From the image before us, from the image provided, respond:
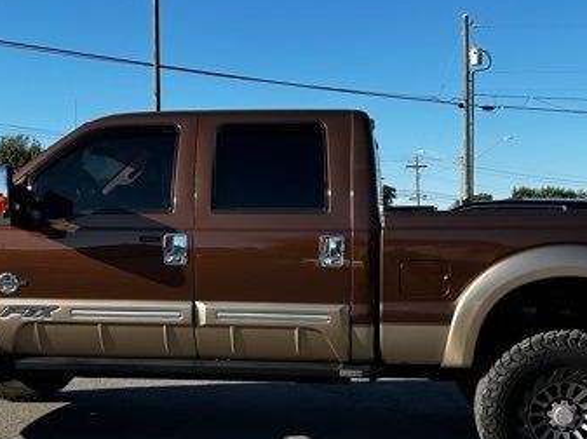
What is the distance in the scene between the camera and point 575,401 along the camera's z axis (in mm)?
4605

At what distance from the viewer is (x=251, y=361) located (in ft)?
16.1

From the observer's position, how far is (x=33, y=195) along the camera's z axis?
16.5 feet

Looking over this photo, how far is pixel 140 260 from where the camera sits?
16.1ft

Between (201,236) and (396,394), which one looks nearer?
(201,236)

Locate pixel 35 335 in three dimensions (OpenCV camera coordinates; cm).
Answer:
(-157, 71, 504)

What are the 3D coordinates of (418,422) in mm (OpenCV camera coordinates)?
(967, 1563, 6310)

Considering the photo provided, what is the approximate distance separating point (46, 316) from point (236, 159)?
58.3 inches

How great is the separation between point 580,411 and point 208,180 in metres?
2.53

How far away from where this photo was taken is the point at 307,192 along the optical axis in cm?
493

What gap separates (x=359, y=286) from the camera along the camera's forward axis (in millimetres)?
4732

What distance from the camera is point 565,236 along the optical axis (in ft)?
15.1

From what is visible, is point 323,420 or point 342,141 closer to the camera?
point 342,141

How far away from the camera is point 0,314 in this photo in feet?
16.5

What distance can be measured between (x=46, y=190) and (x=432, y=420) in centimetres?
336

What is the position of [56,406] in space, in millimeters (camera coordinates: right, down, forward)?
(-1930, 1525, 6699)

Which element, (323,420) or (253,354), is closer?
(253,354)

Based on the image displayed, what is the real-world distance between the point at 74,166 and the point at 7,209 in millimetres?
487

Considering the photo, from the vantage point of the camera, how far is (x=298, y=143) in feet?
16.5

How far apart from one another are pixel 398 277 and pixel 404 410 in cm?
239

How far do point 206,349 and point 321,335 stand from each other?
70 cm
